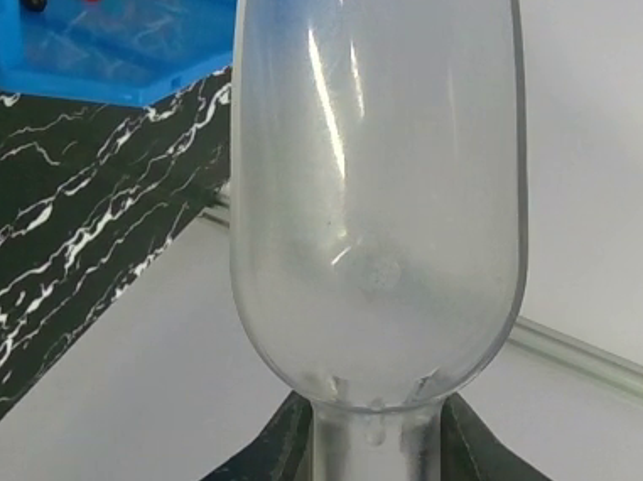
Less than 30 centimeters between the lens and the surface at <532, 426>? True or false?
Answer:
False.
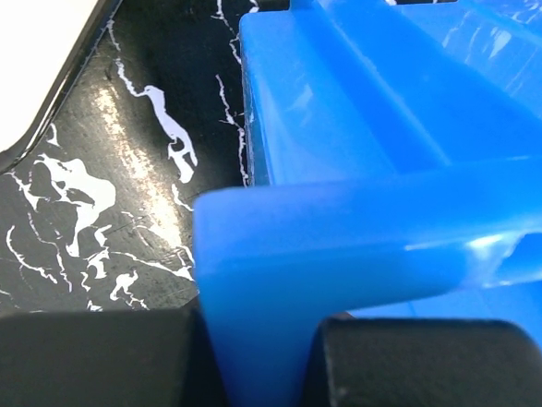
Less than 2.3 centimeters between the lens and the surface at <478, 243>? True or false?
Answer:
False.
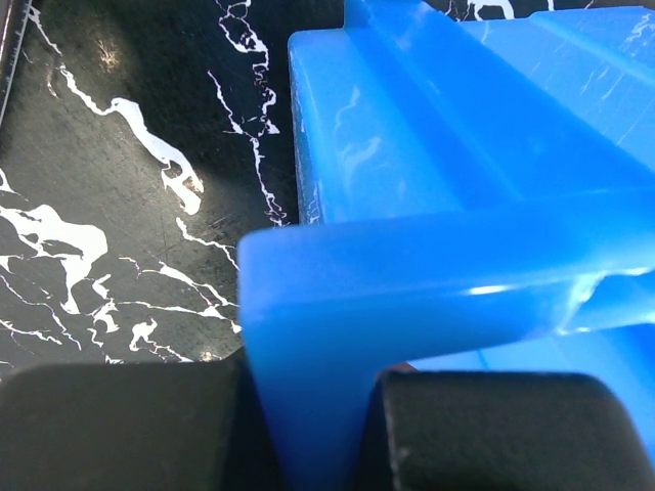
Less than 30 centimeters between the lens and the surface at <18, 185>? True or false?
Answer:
True.
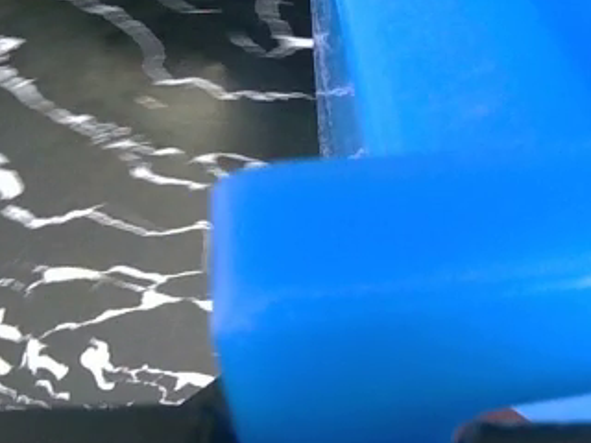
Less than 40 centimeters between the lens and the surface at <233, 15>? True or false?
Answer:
True.
